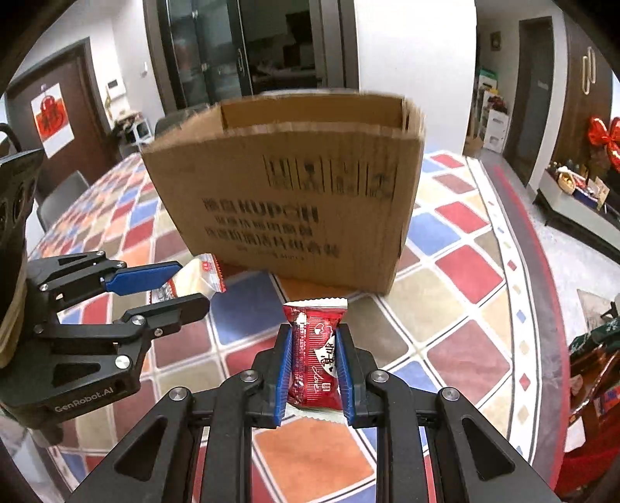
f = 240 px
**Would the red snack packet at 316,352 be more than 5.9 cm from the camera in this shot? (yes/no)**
Yes

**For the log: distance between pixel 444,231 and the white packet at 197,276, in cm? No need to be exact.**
Estimated: 28 cm.

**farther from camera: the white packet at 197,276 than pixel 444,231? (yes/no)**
No

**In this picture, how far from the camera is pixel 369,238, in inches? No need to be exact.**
7 in, roughly.

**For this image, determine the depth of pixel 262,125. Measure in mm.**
It's about 255 mm away.

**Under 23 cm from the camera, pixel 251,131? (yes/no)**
Yes

